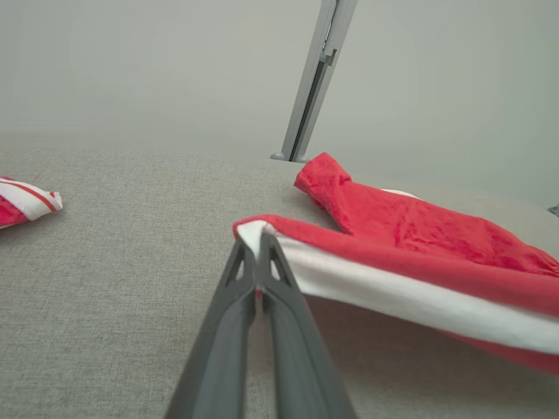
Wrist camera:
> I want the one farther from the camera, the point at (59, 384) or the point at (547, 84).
point at (547, 84)
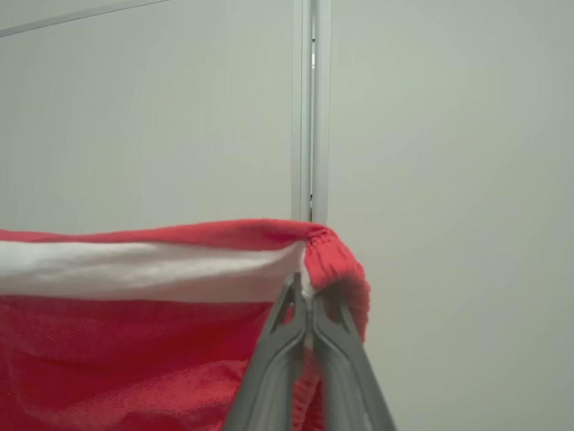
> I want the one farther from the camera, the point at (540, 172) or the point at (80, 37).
point at (80, 37)
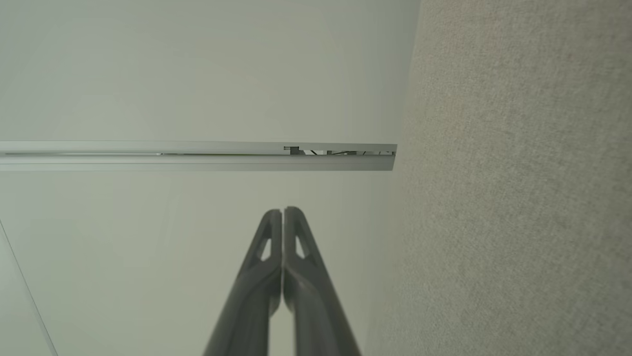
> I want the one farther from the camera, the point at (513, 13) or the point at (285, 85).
point at (285, 85)
